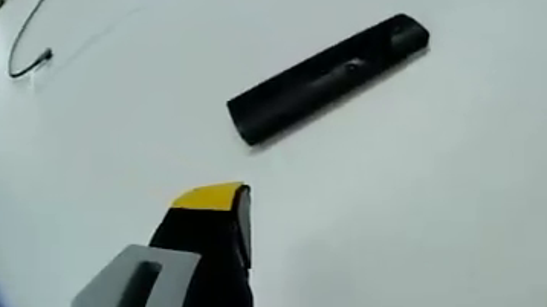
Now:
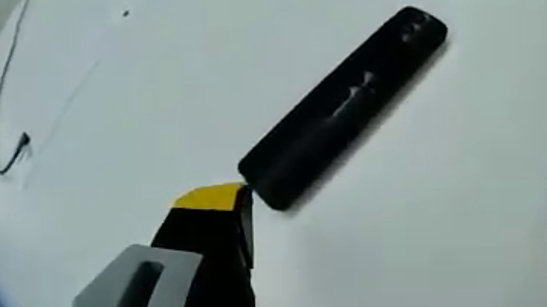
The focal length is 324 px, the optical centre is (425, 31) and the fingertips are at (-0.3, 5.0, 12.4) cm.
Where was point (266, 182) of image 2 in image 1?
[245, 126]
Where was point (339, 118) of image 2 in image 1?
[320, 85]
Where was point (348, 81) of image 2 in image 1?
[336, 60]
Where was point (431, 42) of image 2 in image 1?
[413, 44]
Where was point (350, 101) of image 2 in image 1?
[333, 75]
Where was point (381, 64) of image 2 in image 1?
[369, 54]
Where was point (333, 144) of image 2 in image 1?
[309, 104]
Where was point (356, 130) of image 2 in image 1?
[330, 98]
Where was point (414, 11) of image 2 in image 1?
[406, 18]
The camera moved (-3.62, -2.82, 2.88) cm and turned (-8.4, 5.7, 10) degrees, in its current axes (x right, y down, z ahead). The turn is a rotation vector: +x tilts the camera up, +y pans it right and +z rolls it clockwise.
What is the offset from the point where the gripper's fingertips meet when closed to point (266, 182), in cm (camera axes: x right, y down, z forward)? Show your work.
Match in image 1: (245, 126)
Lens distortion: too large to triangulate
Depth by eye ≈ 13.8 cm
Right of the camera ≈ -8.1 cm
Down from the camera ≈ 7.7 cm
Offset = (right, down, depth) - fingertips = (-8.1, 7.7, 13.8) - (-0.3, 5.0, 12.4) = (-7.8, 2.7, 1.4) cm
Between the fingers? no
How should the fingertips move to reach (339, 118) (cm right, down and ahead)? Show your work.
Match in image 1: (320, 85)
Lens distortion: small
Corrected for the turn = (320, 85) rotated by (8.4, -5.7, -10) degrees = (293, 59)
Disparity in y = 59 - 118 = -59 px
Pixels from centre = 59 - 31 = 28 px
Depth = (focal length * move down - pixels from centre * move ahead) / disparity = (324 * (-2.82) - 28 * 2.88) / (-59) = (-913.68 - 80.64) / (-59) = -994.32 / (-59) = 16.9 cm
Right of the camera ≈ -4.7 cm
Down from the camera ≈ 4.8 cm
Offset = (right, down, depth) - fingertips = (-4.7, 4.8, 16.9) - (-0.3, 5.0, 12.4) = (-4.4, -0.2, 4.5) cm
Between the fingers? no
